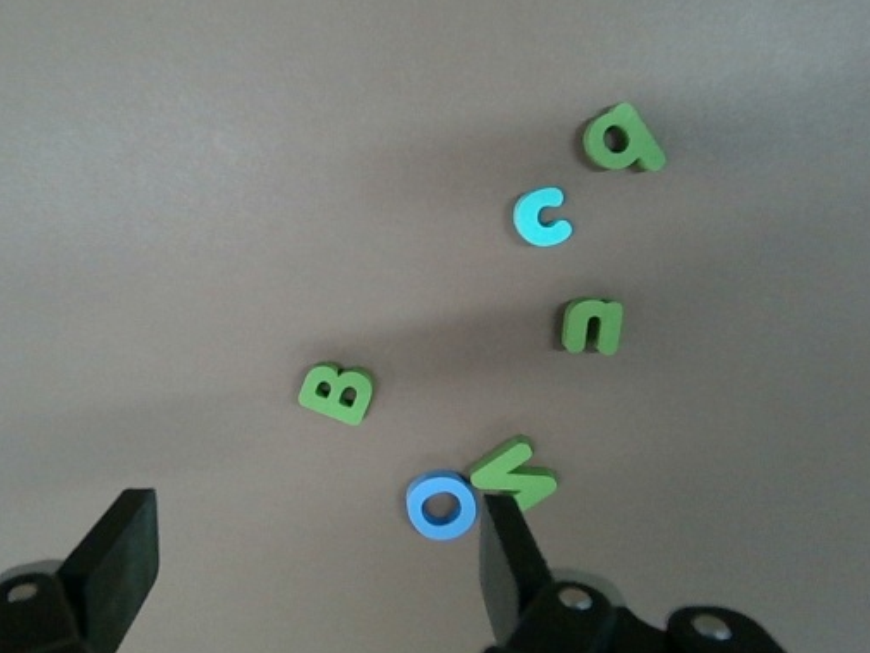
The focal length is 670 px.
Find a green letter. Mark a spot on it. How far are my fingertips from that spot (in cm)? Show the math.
Where the fingertips would meet: at (318, 535), depth ≈ 16.4 cm
Green letter: at (583, 310), depth ≈ 29.3 cm
Forward = object depth - fingertip depth = 29.3 - 16.4 = 12.9 cm
Right of the fingertips ≈ 10.8 cm
Down from the fingertips ≈ -5.0 cm
Total distance = √(forward² + right² + down²) = √(12.9² + 10.8² + (-5.0)²) = 17.6 cm
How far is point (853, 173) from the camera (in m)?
0.28
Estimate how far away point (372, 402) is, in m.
0.31
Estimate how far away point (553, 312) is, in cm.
30.2
